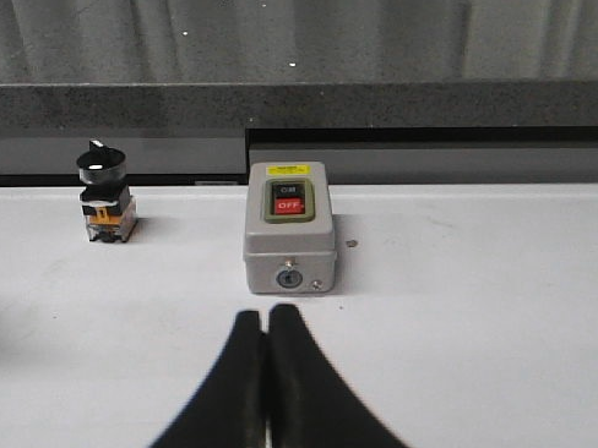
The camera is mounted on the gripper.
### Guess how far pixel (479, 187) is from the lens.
52.5 centimeters

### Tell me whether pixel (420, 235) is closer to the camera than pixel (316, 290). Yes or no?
No

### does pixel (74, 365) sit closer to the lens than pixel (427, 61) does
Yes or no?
Yes

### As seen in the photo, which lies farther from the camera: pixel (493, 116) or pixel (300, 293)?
Pixel (493, 116)

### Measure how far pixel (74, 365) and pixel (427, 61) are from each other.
36.7 centimeters

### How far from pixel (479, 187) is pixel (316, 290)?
20.5 centimeters

